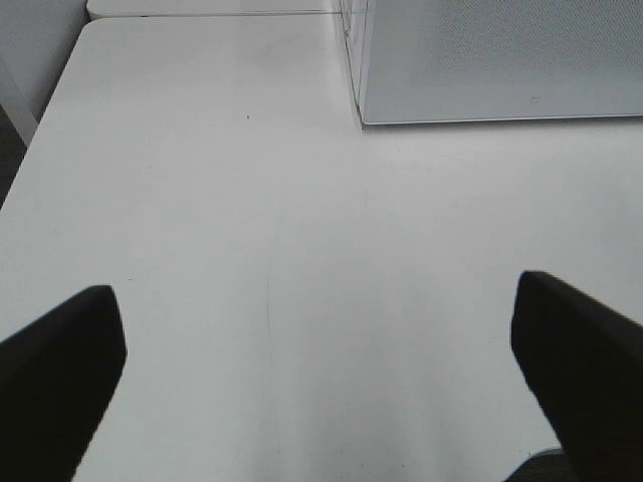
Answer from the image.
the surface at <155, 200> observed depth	47.4 centimetres.
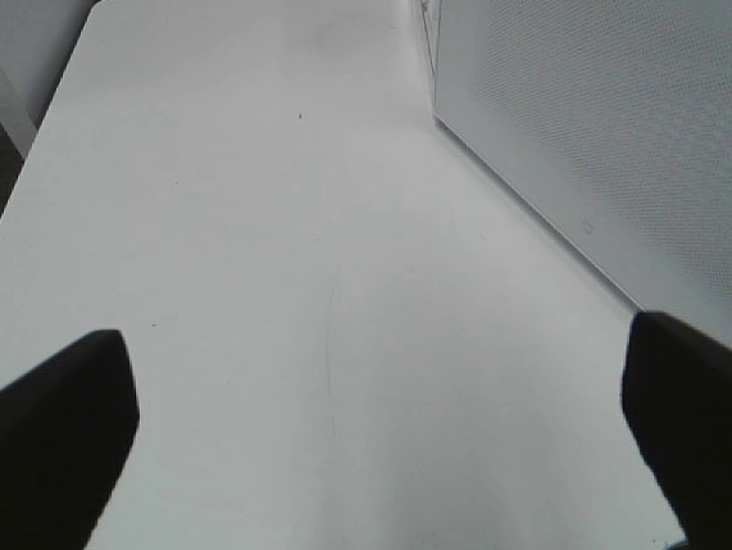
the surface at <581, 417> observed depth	37.2 centimetres.
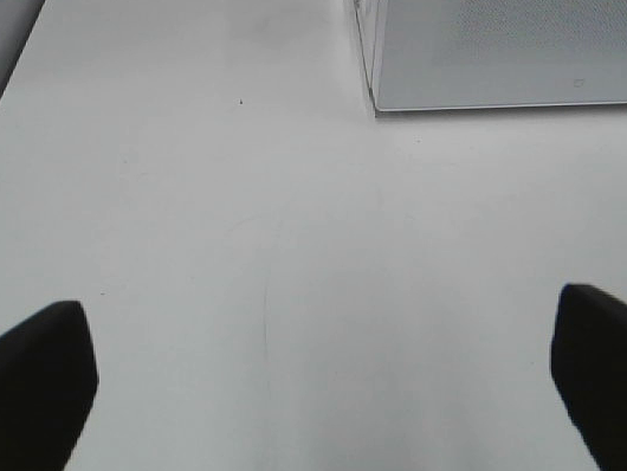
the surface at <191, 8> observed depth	65.7 centimetres.
